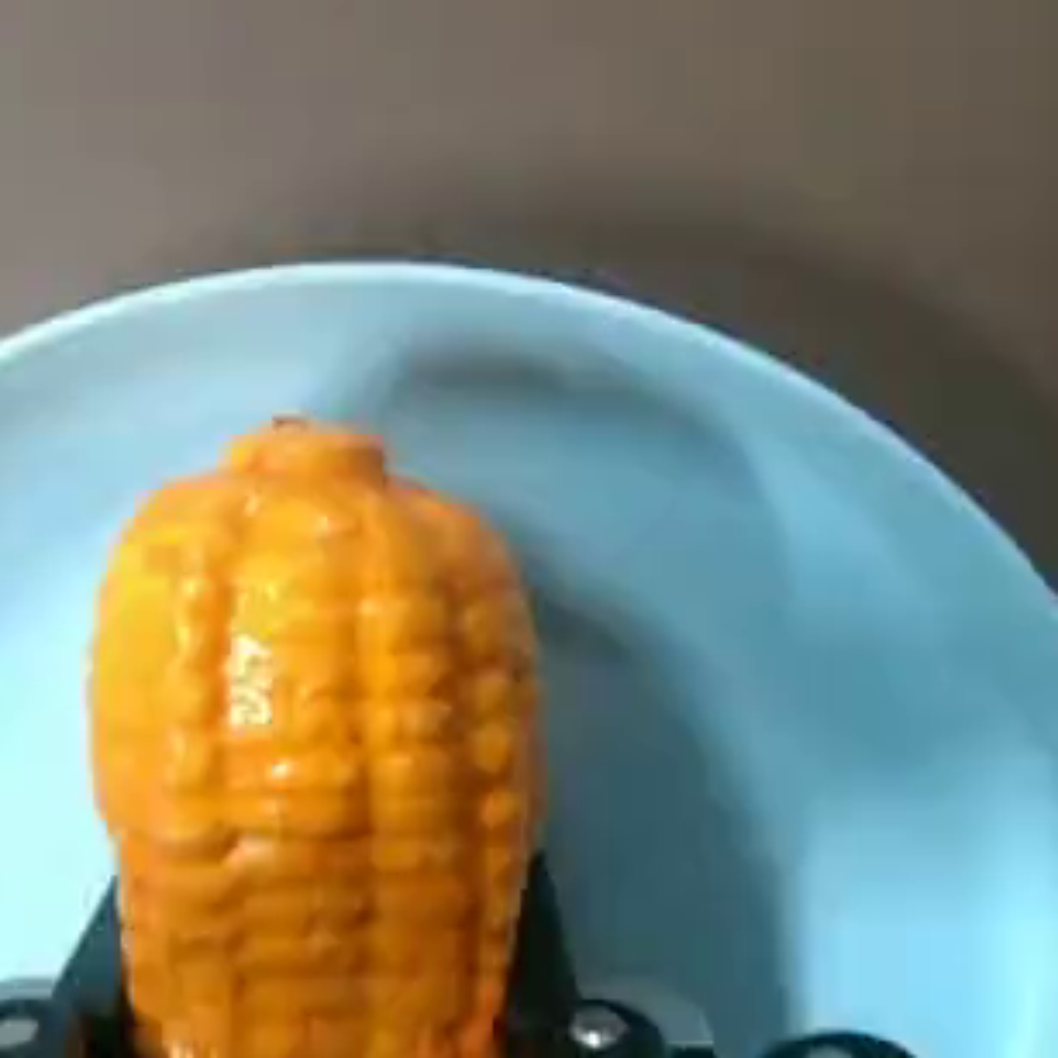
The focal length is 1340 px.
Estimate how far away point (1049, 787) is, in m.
0.151
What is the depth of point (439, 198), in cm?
15.1
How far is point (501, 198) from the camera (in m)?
0.151
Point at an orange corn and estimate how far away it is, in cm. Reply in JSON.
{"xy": [315, 694], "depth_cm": 11.2}
